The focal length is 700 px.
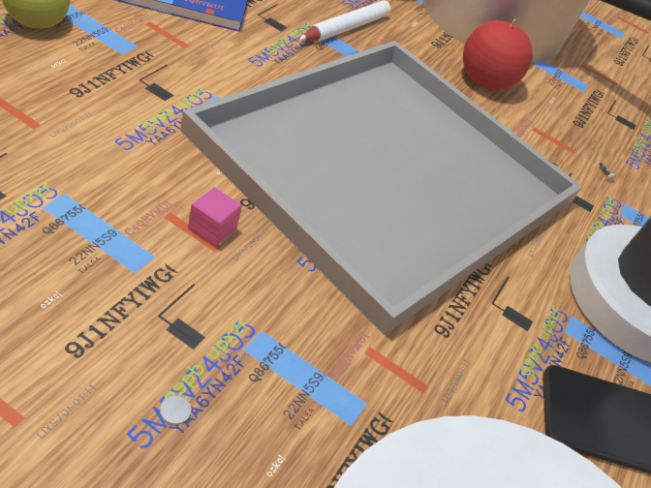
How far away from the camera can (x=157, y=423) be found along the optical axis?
0.443 meters

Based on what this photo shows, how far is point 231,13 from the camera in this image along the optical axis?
75.4 centimetres

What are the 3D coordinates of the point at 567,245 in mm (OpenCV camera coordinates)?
(226, 1, 655)

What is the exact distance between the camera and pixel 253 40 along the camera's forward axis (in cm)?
75.3

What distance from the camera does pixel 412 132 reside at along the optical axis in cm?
70.8

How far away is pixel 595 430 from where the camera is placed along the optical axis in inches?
20.14

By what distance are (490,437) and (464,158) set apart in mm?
311

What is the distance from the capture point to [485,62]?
760 mm

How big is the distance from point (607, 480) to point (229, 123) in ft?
1.399

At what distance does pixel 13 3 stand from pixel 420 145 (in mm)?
400

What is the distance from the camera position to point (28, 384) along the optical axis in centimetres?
44.0

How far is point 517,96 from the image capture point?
2.658ft

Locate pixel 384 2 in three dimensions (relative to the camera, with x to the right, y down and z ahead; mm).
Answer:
(70, -289, 841)

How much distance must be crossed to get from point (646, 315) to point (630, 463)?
0.126 meters

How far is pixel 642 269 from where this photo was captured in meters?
0.569

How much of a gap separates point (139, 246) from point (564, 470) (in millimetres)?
343

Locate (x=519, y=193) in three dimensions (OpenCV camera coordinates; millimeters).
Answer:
(189, -50, 685)
